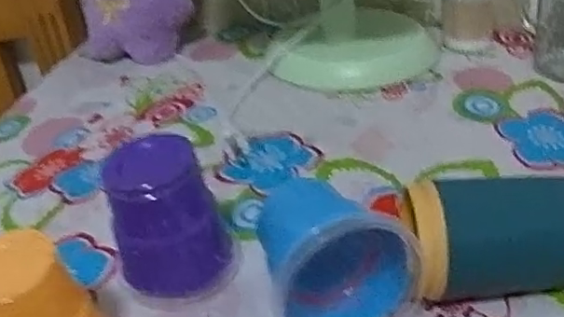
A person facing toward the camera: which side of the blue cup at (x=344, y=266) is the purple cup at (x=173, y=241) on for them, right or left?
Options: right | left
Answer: right
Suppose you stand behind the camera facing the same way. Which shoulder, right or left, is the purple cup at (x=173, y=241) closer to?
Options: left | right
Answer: left
